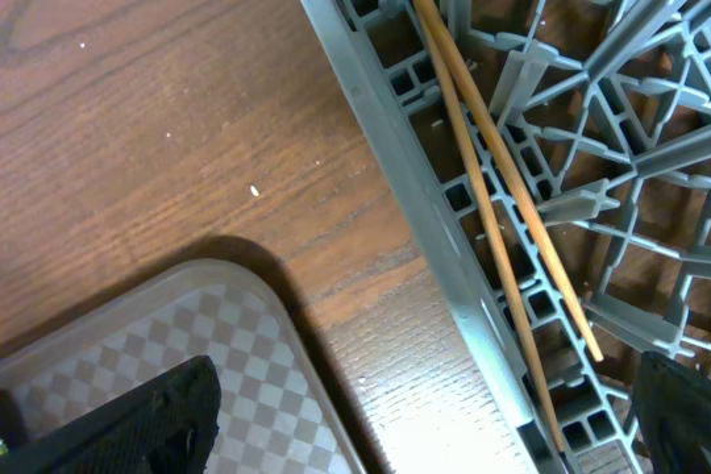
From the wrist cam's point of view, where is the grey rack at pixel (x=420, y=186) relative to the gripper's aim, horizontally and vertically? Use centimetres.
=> The gripper is lined up with the grey rack at pixel (x=420, y=186) once it moves 0.1 centimetres right and 2.8 centimetres up.
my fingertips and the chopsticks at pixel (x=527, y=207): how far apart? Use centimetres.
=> Right now, the chopsticks at pixel (x=527, y=207) are 12.8 centimetres from the gripper tips.
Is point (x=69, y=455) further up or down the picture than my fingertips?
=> In the picture, point (x=69, y=455) appears further down.
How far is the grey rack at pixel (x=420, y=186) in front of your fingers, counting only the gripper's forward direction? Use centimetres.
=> The forward offset of the grey rack at pixel (x=420, y=186) from the gripper's fingertips along the gripper's pointing direction is 6.1 centimetres.
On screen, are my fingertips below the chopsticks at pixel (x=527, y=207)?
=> Yes.
